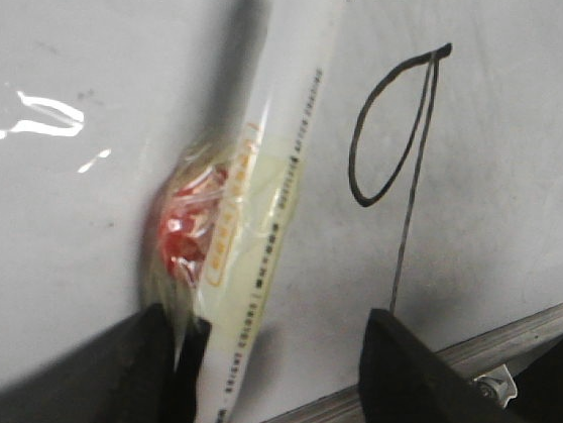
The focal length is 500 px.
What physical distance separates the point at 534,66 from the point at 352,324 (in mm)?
129

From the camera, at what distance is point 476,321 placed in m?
0.240

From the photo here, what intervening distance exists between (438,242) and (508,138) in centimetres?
5.4

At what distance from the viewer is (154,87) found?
0.368 ft

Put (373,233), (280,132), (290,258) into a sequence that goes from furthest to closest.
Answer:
(373,233) → (290,258) → (280,132)

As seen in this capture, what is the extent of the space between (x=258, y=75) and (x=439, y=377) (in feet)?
0.208

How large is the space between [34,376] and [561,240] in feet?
0.863

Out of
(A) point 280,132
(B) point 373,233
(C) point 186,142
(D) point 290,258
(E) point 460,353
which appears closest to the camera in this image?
(A) point 280,132

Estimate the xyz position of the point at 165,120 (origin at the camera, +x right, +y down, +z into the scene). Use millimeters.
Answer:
(-27, -21, 116)

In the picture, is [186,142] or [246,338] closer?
[246,338]

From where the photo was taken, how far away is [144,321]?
10.0cm

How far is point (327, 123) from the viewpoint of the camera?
0.148 m

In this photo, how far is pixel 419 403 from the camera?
8.2 centimetres

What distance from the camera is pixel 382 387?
100mm

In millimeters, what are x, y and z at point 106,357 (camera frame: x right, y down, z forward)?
(-30, 25, 86)

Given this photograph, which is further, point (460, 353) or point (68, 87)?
point (460, 353)

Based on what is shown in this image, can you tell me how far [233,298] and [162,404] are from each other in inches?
1.12

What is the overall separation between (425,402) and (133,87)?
0.085 metres

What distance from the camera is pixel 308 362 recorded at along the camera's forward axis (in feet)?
0.573

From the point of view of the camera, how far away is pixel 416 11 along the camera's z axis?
0.511 ft

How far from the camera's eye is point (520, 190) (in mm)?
230

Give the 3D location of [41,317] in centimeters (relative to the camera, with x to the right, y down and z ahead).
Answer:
(-5.4, 2.4, 11.2)

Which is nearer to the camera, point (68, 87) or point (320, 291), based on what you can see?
point (68, 87)
